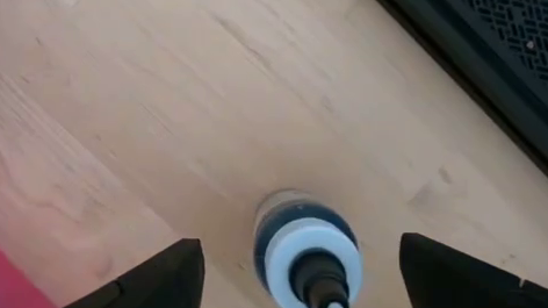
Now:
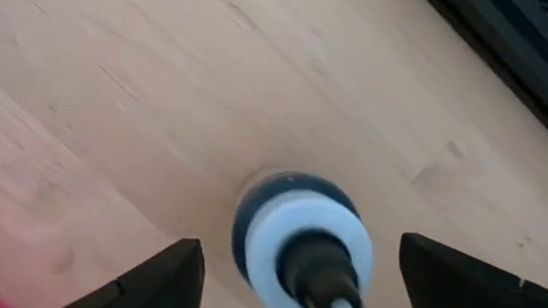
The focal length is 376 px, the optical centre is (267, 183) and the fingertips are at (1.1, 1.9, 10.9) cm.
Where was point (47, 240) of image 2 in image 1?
[91, 250]
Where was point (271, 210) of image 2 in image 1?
[284, 227]
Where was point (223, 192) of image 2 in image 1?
[243, 210]
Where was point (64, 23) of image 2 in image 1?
[109, 65]
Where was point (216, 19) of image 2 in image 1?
[237, 61]
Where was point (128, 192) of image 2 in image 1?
[160, 209]
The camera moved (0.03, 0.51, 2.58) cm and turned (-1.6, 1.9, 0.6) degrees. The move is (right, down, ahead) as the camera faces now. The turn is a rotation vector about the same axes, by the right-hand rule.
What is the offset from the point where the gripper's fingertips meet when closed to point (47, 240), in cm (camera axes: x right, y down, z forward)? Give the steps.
Match in image 1: (91, 250)
Lens distortion: small
With the camera's turn undone = (91, 250) rotated by (1.6, -1.9, -0.6) degrees = (77, 242)
Parallax in x = 77 - 47 = 30 px
Pixels from centre = 77 - 267 = -190 px
Depth = (focal length * move right - pixels from centre * move ahead) / parallax = (376 * 0.03 - (-190) * 2.58) / 30 = (11.28 - (-490.2)) / 30 = 501.48 / 30 = 16.7 cm
Right of the camera = (x - centre x) * depth / focal length = (47 - 267) * 16.7 / 376 = -9.8 cm
Down from the camera = (y - centre y) * depth / focal length = (240 - 183) * 16.7 / 376 = 2.5 cm
Offset = (right, down, depth) - fingertips = (-9.8, 2.5, 16.7) - (1.1, 1.9, 10.9) = (-10.9, 0.6, 5.8) cm
Is that point where the fingertips would close? no
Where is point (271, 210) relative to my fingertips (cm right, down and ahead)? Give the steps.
Match in image 1: (284, 227)
Lens distortion: small
With the camera's turn undone = (284, 227) rotated by (1.6, -1.9, -0.6) degrees = (272, 216)
Parallax in y = 216 - 210 = 6 px, too small to triangulate
Depth: about 7.9 cm
Right of the camera = (x - centre x) * depth / focal length = (271 - 267) * 7.9 / 376 = 0.1 cm
Down from the camera = (y - centre y) * depth / focal length = (210 - 183) * 7.9 / 376 = 0.6 cm
Offset = (right, down, depth) - fingertips = (0.1, 0.6, 7.9) - (1.1, 1.9, 10.9) = (-1.0, -1.3, -3.0) cm
Is that point where the fingertips would close? no
